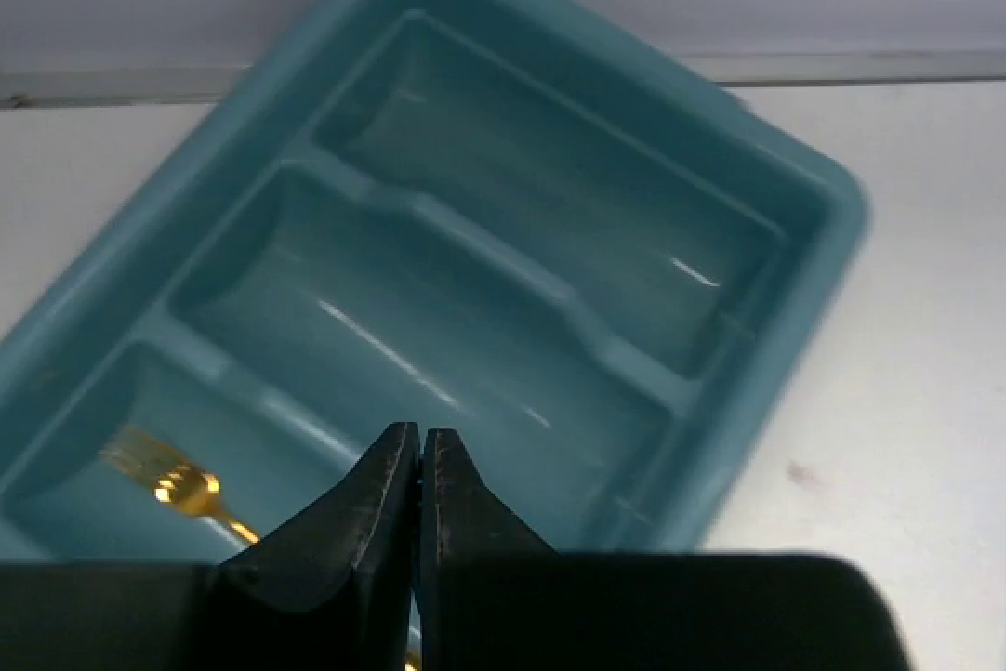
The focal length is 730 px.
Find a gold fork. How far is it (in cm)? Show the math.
Pixel: (153, 463)
Opposite edges: (172, 505), (199, 468)
Apparent size = sqrt((199 - 172)^2 + (505 - 468)^2) = 46 px
True size ≈ 2.3 cm
Distance = focal length * true size / apparent size = 730 * 2.3 / 46 = 36.5 cm
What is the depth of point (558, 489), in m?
0.38
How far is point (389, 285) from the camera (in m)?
0.40
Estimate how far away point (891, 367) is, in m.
0.43
